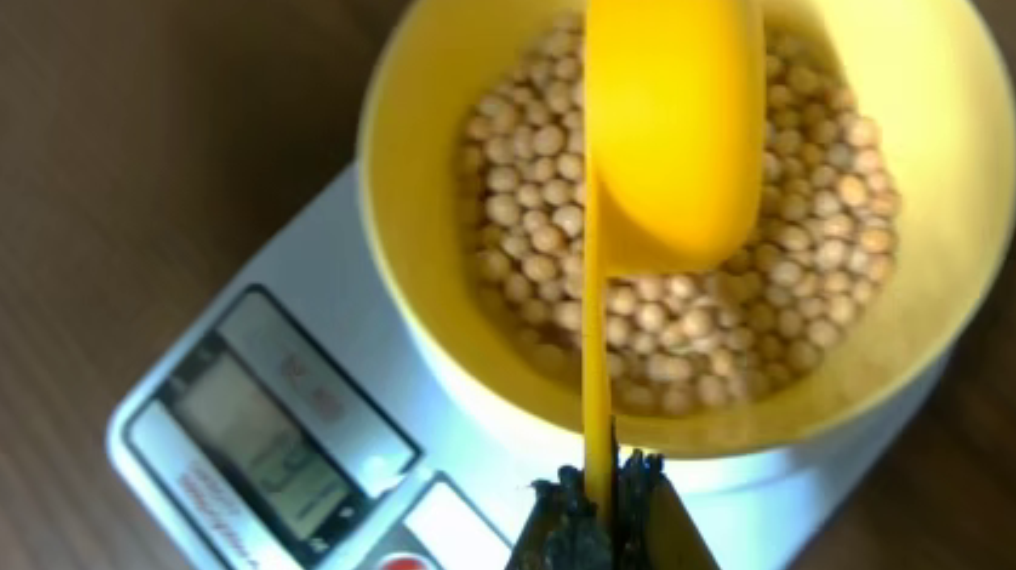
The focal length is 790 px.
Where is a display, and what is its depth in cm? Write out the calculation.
Location: (229, 411)
Edge pixels: (238, 471), (289, 423)
Size in pixels = √((289 - 238)² + (471 - 423)²) = 70 px
Actual size ≈ 1.8 cm
Distance from the camera = focal length · actual size / size in pixels = 790 · 1.8 / 70 = 20.3 cm
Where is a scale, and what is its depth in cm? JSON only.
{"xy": [335, 496], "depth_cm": 19.3}
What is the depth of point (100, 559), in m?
0.214
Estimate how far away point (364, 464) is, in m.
0.194
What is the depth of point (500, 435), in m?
0.189
